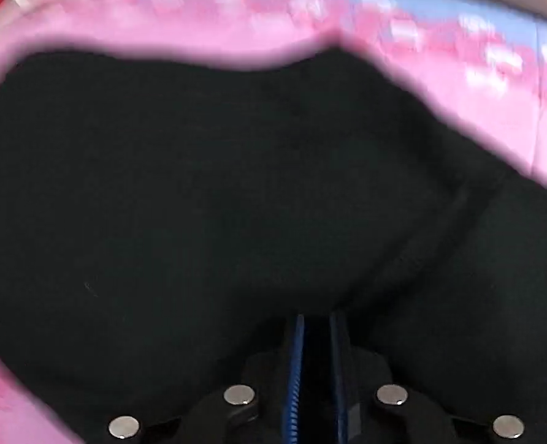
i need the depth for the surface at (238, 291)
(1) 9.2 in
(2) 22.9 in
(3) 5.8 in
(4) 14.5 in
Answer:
(3) 5.8 in
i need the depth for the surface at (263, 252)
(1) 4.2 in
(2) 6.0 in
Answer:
(2) 6.0 in
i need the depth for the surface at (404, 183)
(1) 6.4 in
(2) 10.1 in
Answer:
(1) 6.4 in
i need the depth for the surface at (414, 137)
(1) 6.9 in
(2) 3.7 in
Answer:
(1) 6.9 in
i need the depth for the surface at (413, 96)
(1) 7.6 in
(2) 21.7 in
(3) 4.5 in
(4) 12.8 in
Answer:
(1) 7.6 in
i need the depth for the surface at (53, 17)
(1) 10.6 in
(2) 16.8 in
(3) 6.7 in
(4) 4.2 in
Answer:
(2) 16.8 in
